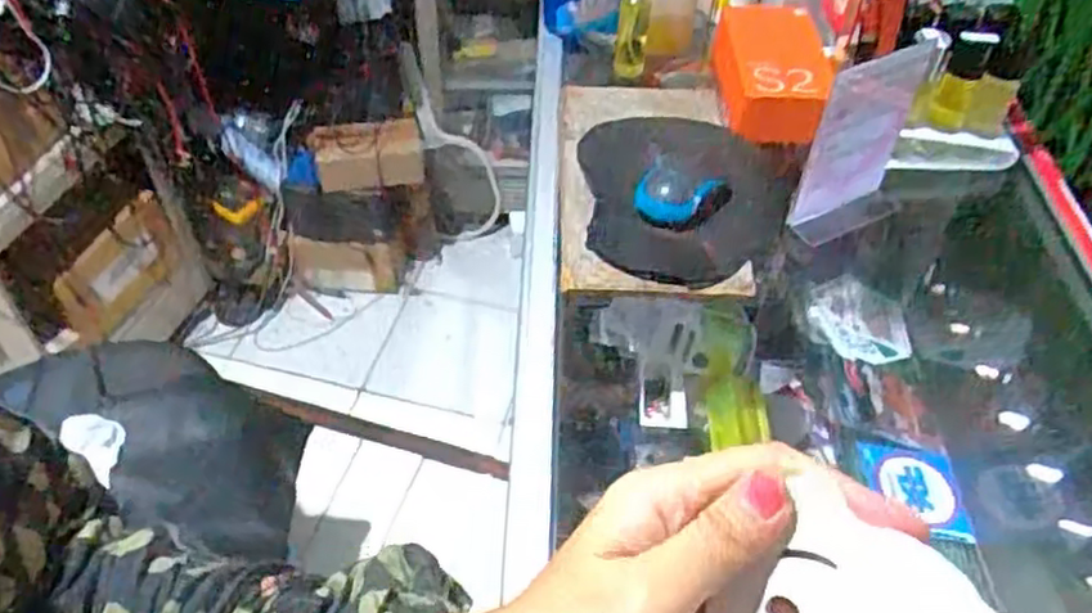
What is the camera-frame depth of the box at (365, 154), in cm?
171.4
